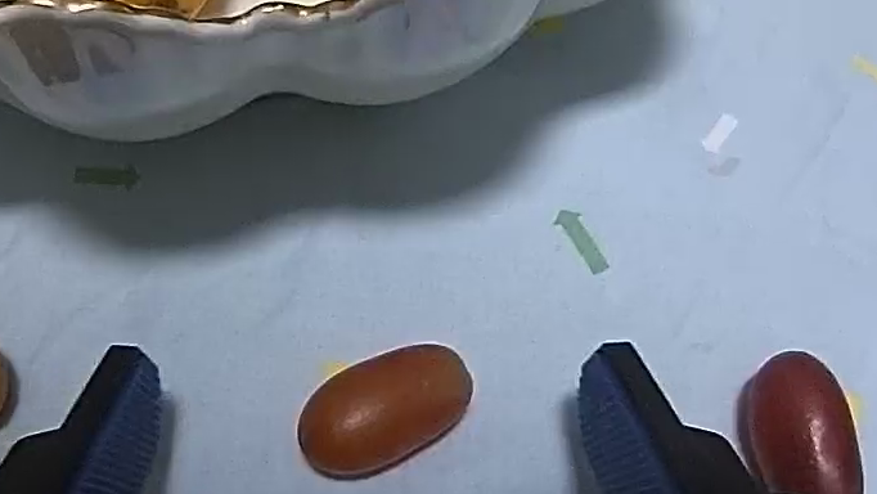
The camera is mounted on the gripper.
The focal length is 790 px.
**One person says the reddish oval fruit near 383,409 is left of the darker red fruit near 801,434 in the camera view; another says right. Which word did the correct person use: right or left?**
left

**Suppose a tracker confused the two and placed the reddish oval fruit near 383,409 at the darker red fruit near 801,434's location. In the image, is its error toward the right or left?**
right

